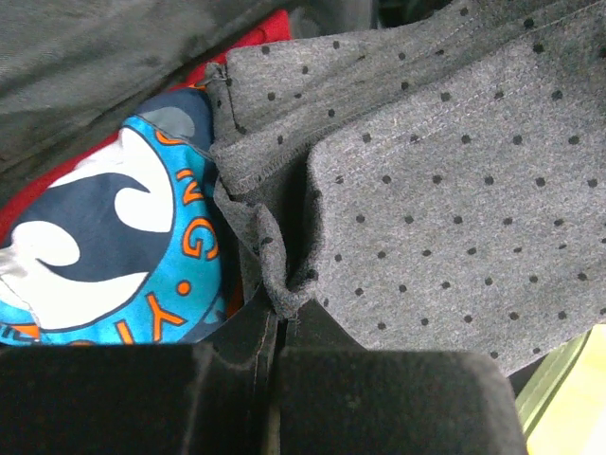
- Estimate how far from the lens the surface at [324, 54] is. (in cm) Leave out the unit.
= 18.9
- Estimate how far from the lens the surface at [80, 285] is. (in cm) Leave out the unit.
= 15.6
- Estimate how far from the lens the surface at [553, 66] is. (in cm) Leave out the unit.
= 17.8
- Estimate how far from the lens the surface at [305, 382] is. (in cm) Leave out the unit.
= 3.2
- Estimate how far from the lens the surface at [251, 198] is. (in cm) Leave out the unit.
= 17.1
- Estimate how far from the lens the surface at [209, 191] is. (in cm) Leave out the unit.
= 18.2
